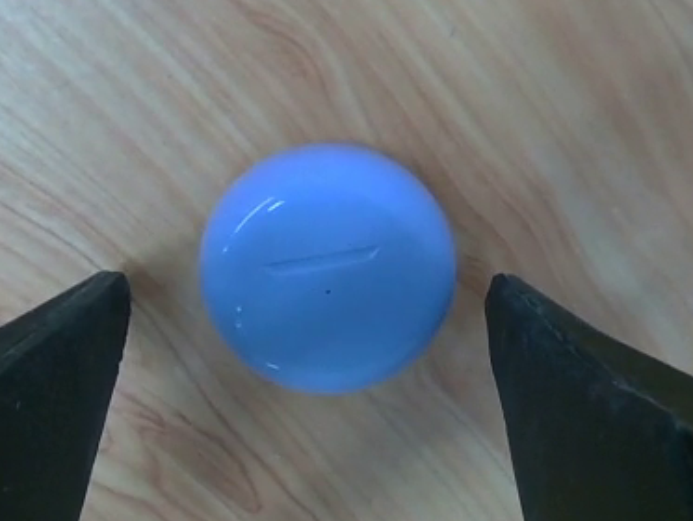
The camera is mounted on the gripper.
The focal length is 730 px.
Can you tell me whether the surface at (248, 414) or the surface at (669, 458) is closer to the camera?
Answer:
Measured from the camera, the closer of the surface at (248, 414) and the surface at (669, 458) is the surface at (669, 458).
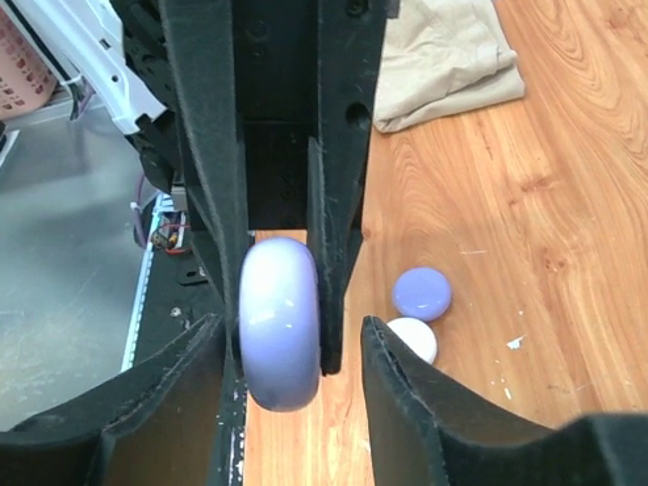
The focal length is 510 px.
Can you tell me whether the surface at (492, 25) or the surface at (297, 273) is closer to the camera?
Answer:
Measured from the camera, the closer of the surface at (492, 25) and the surface at (297, 273) is the surface at (297, 273).
